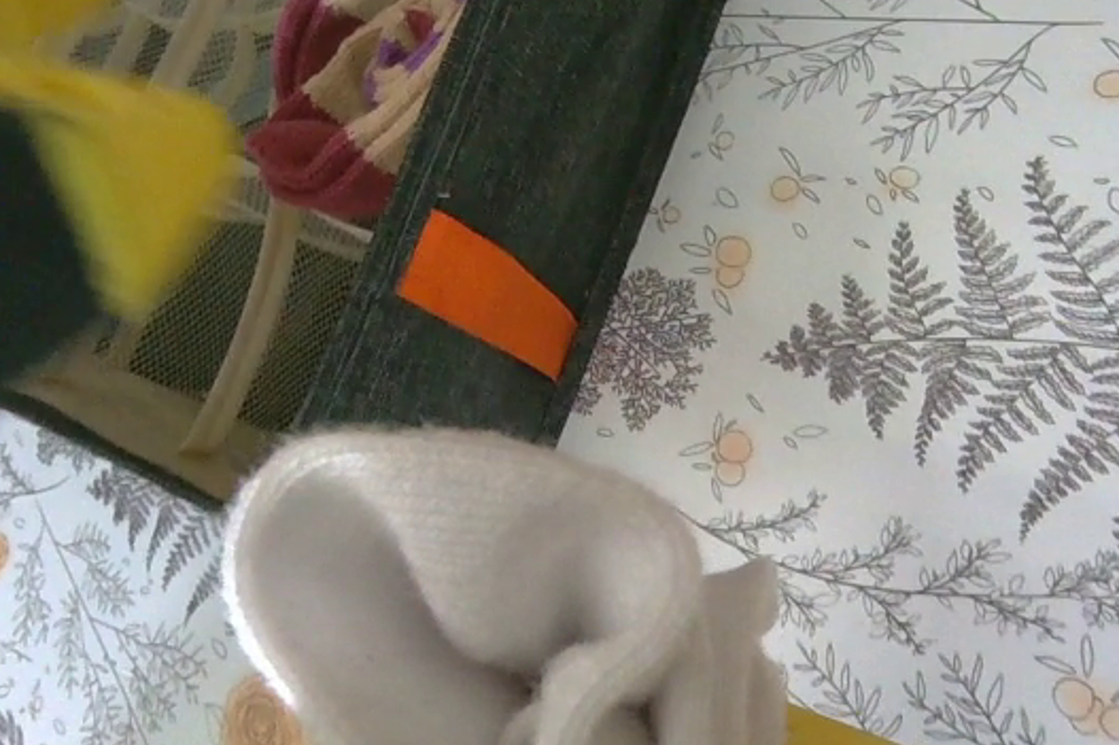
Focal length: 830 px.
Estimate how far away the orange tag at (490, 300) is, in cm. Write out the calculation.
Actual span ~ 2.0 cm
Opposite edges: (472, 335), (513, 260)
Span in pixels = sqrt((513 - 472)**2 + (335 - 260)**2) = 85 px
Distance = focal length * actual span / span in pixels = 830 * 2.0 / 85 = 19.5 cm
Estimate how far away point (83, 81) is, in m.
0.130
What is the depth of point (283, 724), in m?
0.289
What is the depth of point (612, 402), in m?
0.261
